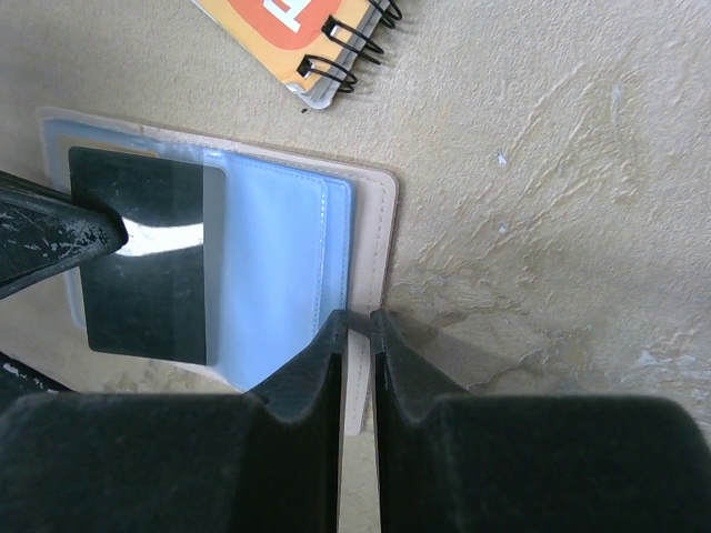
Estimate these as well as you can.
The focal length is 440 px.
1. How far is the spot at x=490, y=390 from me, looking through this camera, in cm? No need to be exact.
Approx. 14 centimeters
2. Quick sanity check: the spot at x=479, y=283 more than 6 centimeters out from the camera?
Yes
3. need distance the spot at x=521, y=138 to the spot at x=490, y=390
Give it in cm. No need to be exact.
Approx. 8 centimeters
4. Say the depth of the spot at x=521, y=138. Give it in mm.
Approx. 117 millimeters
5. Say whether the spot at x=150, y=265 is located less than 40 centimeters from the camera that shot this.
Yes
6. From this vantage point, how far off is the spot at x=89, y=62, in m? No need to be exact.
Approx. 0.16 meters
